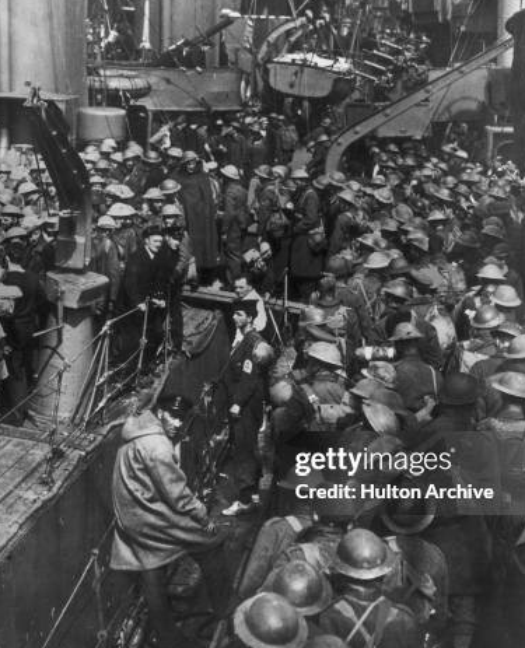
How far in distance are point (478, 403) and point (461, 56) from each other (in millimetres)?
41211

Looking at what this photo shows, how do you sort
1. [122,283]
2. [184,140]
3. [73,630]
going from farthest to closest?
[184,140] > [122,283] > [73,630]

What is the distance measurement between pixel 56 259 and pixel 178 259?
2709mm

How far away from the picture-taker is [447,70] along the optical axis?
28277 mm

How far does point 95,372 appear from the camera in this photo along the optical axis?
33.5 ft

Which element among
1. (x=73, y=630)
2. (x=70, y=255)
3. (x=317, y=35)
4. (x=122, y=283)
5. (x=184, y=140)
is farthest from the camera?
(x=317, y=35)

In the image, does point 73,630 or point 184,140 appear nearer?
point 73,630

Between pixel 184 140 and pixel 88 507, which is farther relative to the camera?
pixel 184 140

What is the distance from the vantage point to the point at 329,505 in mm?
6705

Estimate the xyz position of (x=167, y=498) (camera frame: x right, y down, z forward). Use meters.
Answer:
(-0.68, 1.26, 7.62)

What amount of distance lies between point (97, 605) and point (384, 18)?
147 ft

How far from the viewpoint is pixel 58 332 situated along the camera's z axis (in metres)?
9.73

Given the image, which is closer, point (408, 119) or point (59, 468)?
point (59, 468)

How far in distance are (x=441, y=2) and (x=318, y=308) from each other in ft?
129

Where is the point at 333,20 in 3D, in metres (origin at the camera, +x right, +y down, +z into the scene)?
(2.68, -11.40, 39.80)

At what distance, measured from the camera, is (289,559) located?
5.99m

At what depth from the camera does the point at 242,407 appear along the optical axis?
1041cm

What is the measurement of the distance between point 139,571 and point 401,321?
3.73 meters

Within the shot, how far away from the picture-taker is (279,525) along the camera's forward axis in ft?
21.7

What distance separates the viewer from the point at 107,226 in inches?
480

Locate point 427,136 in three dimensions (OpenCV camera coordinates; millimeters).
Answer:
(4479, -5086, 28698)

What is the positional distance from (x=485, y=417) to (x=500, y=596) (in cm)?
158

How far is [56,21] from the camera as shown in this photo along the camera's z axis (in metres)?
22.9
